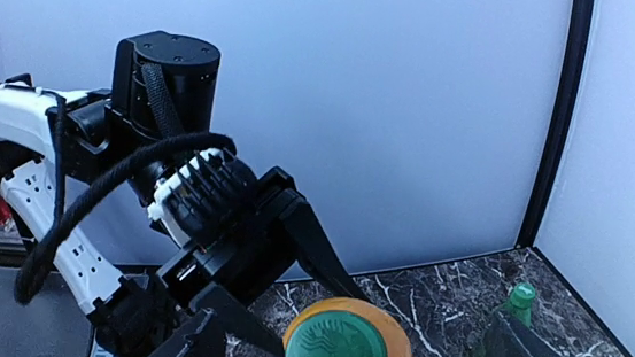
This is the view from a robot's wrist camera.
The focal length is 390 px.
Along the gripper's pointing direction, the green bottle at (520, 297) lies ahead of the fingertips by 0.242 metres.
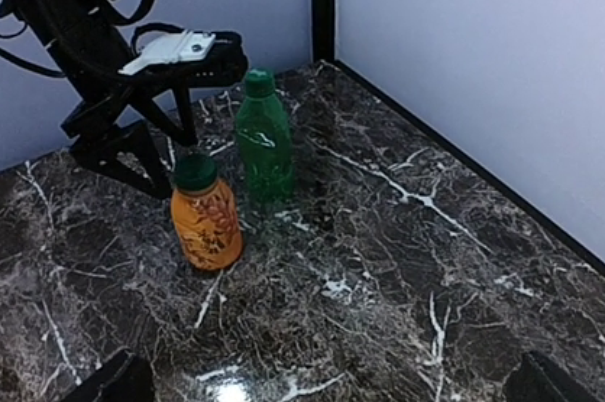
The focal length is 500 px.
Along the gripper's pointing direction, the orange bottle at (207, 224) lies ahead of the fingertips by 0.303 metres.
